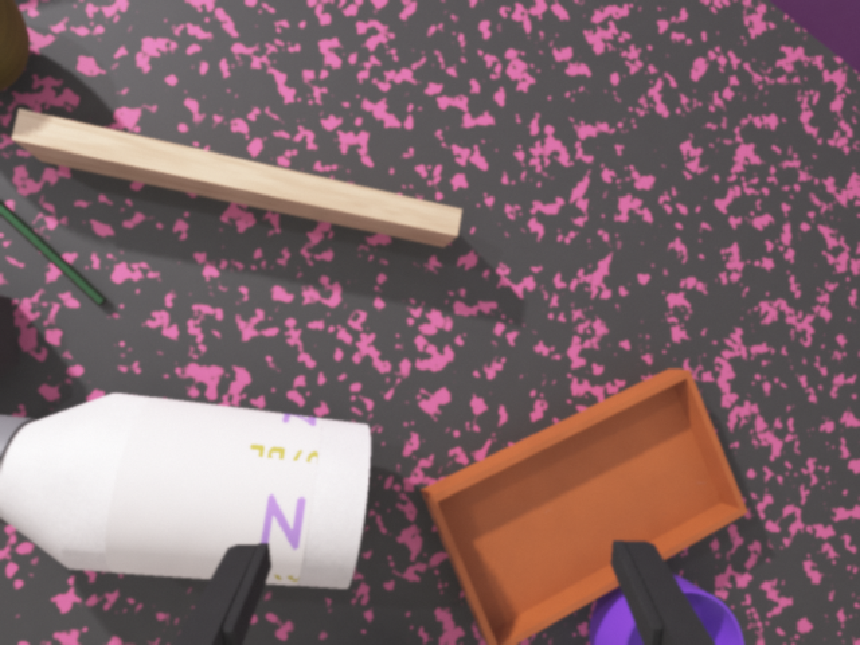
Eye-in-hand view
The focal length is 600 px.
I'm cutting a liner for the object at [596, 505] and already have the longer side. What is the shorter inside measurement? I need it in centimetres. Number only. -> 5.6
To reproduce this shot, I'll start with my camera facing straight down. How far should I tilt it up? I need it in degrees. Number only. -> 12
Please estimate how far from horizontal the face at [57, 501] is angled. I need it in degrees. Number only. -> 28
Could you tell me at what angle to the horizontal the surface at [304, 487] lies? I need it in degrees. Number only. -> 20
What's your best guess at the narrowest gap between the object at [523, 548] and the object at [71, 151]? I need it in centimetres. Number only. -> 8.1
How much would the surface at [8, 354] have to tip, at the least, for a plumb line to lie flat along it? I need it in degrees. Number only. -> 0
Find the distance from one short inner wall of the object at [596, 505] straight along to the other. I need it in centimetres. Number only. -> 10.8
